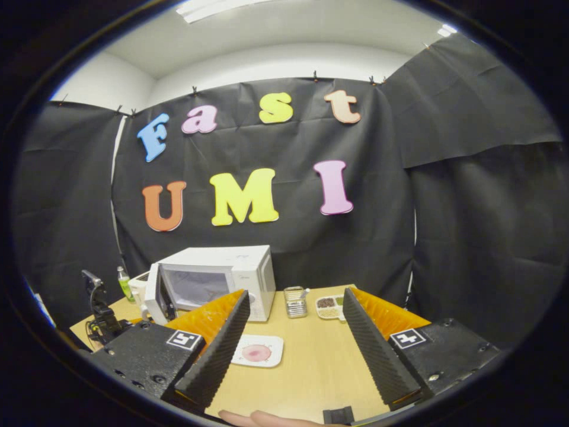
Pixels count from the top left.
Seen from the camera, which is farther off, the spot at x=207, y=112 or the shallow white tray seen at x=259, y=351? spot at x=207, y=112
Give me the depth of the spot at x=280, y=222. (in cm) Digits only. 91.9
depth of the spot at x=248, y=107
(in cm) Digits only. 92.2
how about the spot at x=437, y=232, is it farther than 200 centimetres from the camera no
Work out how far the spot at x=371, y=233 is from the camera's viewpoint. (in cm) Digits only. 90.4
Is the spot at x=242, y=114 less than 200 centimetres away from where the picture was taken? yes
